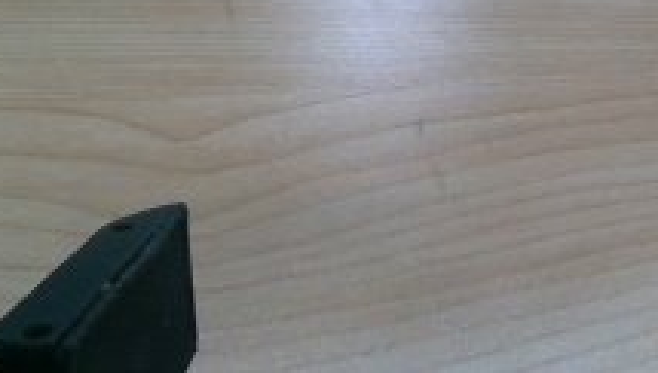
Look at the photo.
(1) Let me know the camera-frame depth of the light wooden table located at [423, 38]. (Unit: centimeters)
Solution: 18.9 cm
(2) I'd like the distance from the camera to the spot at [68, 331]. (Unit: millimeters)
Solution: 67 mm
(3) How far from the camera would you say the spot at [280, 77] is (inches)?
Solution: 6.8 in
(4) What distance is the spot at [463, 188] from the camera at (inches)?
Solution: 6.1 in
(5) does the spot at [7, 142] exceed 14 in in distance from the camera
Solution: no
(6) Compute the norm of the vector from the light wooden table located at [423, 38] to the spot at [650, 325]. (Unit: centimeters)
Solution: 9.9 cm
